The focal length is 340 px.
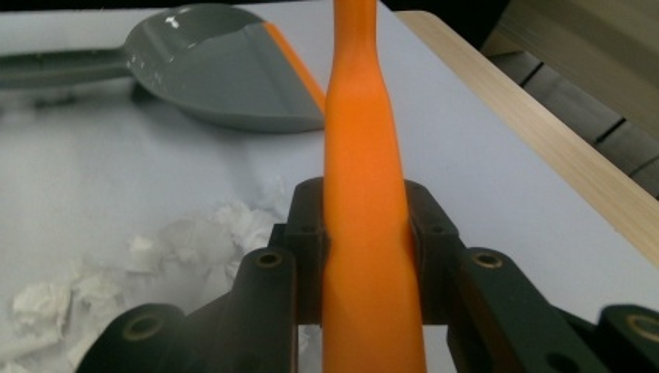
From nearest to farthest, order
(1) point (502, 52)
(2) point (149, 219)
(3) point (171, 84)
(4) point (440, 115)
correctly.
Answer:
(2) point (149, 219), (3) point (171, 84), (4) point (440, 115), (1) point (502, 52)

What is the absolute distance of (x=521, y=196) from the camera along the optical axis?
0.863 feet

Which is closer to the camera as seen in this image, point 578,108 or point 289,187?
point 289,187

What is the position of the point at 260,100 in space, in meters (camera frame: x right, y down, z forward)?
(-0.059, -0.074, 0.293)

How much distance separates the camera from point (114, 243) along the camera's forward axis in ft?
0.649

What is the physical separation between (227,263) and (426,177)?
15.9cm

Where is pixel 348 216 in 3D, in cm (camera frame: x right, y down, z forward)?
(0.5, 0.8, 8.2)

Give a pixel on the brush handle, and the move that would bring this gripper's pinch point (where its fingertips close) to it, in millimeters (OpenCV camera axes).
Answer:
[366,193], offset (0, -5, -29)

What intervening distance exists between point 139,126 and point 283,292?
0.251m

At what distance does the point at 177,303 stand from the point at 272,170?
109 millimetres

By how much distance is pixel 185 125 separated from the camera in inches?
10.50

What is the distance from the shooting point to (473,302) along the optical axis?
2.41 inches

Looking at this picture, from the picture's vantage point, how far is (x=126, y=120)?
0.858 ft

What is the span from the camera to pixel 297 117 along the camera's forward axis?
0.259 meters

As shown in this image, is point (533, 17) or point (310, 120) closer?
point (310, 120)

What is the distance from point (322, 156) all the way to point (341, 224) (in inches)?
7.29

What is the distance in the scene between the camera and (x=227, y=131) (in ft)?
0.882

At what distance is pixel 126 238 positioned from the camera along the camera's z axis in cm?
20.1

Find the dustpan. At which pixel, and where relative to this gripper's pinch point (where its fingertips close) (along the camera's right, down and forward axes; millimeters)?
(216,70), offset (-113, -113, 200)
